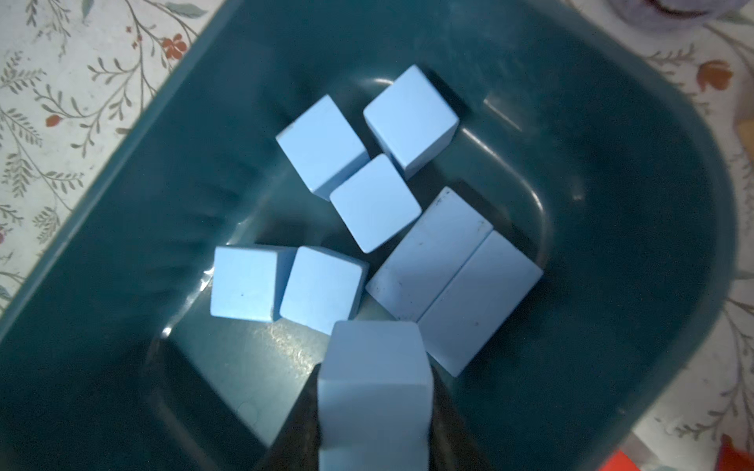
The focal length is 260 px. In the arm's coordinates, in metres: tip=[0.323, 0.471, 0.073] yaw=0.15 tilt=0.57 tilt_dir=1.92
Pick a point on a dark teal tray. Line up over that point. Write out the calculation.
Dark teal tray: at (612, 123)
Where the gripper would land: (375, 380)
Offset right in the image ~ 0.078 m
Offset up in the image ~ 0.082 m
Image right, in the arm's axes = (cos(yaw), sin(yaw)) = (cos(0.15), sin(0.15)) = (0.989, 0.149)
Image up, in the arm's axes = (-sin(yaw), cos(yaw)) = (-0.149, 0.989)
Move = offset right * image right + offset up * image up = 0.078 * (0.989, 0.149) + 0.082 * (-0.149, 0.989) = (0.065, 0.093) m
New position = tip + move = (0.323, 0.471) + (0.065, 0.093) = (0.388, 0.564) m
Length of the move = sqrt(0.065**2 + 0.093**2) = 0.113 m
Lined up before the move (within 0.02 m)? 0.113 >= 0.02, so no
